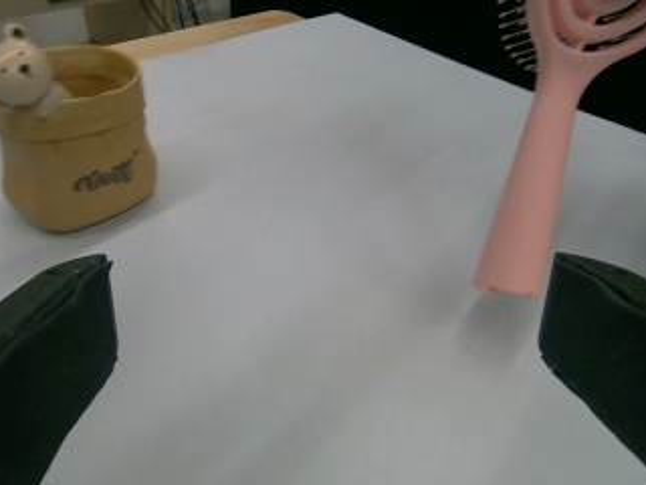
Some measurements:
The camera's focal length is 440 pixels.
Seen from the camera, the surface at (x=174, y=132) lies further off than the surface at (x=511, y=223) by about 11.0 cm.
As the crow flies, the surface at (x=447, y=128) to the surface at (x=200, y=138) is 21.4 cm.
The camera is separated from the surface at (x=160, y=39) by 49.4 cm.
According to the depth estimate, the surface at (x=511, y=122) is 42.3 cm from the camera.
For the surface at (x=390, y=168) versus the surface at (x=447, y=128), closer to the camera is the surface at (x=390, y=168).
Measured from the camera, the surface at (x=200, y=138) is 32.5 cm away.
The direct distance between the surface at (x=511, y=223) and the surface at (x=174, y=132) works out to 24.2 cm.
